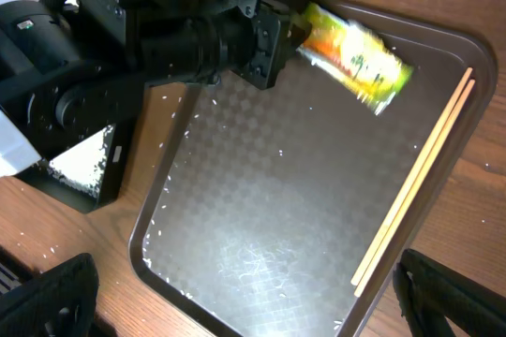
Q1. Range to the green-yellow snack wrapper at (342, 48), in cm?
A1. 31.8

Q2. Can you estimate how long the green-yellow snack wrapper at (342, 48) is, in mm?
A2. 122

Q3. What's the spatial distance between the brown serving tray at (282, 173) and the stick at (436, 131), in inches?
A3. 6.3

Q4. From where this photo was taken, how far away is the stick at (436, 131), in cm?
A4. 29.6

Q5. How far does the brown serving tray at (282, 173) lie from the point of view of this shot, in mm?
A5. 353

